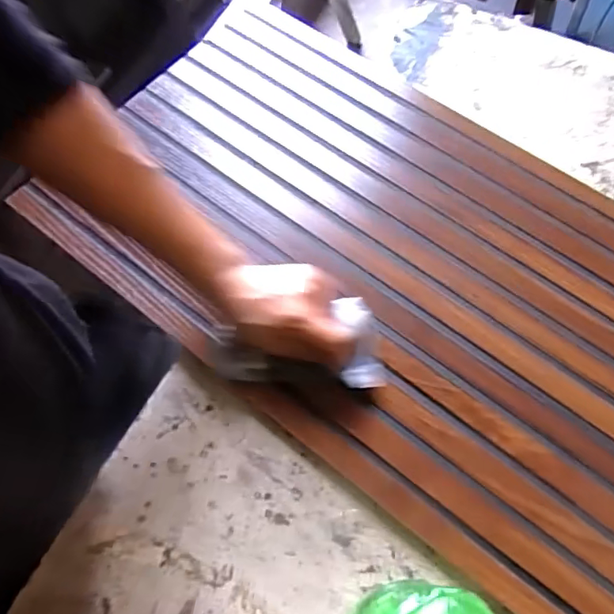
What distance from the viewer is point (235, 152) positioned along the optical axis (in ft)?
1.846

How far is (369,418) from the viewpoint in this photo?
0.424 m

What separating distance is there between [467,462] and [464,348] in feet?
0.326

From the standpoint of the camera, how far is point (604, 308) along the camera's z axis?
0.436 meters

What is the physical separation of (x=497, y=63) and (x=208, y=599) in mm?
616

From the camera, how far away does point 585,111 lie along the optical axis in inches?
21.37

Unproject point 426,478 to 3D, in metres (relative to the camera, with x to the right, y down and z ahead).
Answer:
(0.099, 0.139, 0.402)

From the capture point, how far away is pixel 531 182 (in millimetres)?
498

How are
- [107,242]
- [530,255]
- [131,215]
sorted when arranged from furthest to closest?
[107,242] > [530,255] > [131,215]

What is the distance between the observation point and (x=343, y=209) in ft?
1.700

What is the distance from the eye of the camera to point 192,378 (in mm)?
475

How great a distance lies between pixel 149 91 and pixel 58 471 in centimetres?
40.8

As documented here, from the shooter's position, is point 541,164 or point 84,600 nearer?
point 84,600

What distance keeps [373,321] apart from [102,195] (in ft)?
0.763

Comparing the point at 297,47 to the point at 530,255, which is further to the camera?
the point at 297,47

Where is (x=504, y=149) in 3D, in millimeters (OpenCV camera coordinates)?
(211, -166, 519)

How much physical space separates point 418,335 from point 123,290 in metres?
0.278

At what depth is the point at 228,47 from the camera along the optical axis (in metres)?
0.624

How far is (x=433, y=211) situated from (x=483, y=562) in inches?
12.54

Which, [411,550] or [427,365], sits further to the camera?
[427,365]

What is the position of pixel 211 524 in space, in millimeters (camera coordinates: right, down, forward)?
(-72, 175, 426)

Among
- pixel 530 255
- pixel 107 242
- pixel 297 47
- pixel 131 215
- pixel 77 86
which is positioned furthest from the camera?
pixel 297 47

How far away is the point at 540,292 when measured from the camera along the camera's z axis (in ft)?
1.472
